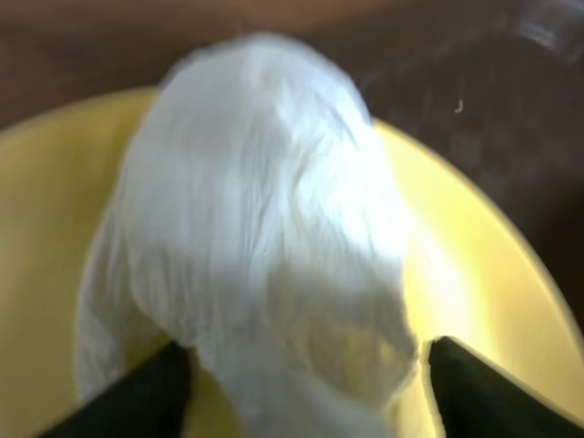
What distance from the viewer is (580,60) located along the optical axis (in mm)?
169

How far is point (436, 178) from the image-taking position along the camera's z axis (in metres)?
0.110

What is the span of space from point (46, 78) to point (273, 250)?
96 mm

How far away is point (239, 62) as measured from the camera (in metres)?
0.099

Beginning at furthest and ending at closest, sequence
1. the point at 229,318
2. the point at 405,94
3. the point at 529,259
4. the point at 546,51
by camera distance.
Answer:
the point at 546,51 > the point at 405,94 > the point at 529,259 > the point at 229,318

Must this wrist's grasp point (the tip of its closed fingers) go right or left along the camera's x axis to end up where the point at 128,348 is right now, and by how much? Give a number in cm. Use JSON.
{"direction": "left", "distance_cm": 3.9}

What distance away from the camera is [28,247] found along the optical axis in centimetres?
10.2

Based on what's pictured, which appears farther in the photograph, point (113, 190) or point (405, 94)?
point (405, 94)

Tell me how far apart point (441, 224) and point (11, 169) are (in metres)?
0.111

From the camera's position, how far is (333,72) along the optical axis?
144 mm

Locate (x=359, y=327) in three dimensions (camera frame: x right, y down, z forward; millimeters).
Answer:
(15, 25, 89)

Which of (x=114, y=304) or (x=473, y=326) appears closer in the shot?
(x=114, y=304)

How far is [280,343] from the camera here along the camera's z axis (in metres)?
0.086

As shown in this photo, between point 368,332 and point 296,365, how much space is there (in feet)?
0.058

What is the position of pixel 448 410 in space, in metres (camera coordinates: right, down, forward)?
(0.029, 0.036, 0.072)

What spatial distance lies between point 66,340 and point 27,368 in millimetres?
10

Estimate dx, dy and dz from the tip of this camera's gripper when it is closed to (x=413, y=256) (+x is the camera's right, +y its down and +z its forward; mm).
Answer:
(33, -23, 18)

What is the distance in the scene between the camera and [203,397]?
0.096 meters

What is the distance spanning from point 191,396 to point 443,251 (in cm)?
7.7

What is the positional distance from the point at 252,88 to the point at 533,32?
144 millimetres

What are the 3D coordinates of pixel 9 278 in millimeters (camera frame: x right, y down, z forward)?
(-70, 15, 99)

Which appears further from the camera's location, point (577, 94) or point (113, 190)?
point (577, 94)

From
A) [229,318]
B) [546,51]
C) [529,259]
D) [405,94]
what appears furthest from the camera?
[546,51]

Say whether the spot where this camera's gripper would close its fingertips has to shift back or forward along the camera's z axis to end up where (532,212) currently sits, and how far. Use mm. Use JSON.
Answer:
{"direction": "forward", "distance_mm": 46}

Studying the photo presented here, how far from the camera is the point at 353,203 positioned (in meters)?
0.094

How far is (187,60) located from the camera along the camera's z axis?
5.33 inches

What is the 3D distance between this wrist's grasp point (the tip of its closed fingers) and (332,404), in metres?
0.013
